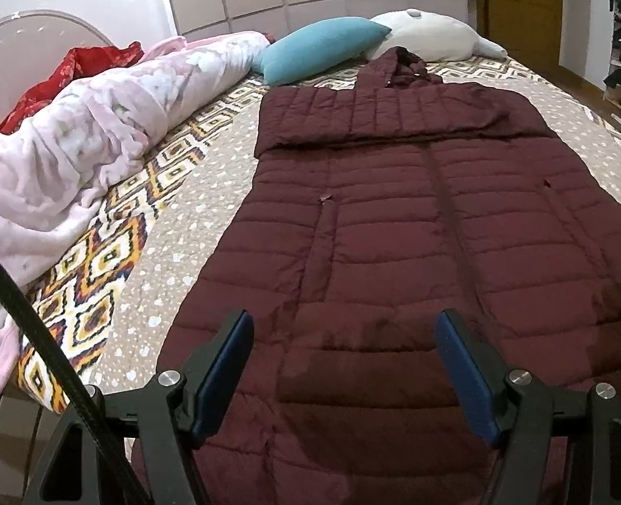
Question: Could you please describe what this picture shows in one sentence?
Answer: A dark maroon quilted coat is laid out on a bed with patterned bedding, pillows and a pale pink blanket around it, while two gripper fingers reach in from the bottom of the view.

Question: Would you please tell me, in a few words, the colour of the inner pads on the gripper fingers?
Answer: Dark blue

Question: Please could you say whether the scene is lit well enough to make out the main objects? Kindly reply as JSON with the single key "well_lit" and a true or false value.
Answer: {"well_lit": true}

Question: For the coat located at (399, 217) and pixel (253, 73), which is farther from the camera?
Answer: pixel (253, 73)

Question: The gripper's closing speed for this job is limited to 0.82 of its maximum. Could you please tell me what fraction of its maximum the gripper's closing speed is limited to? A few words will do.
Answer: 0.82 of maximum

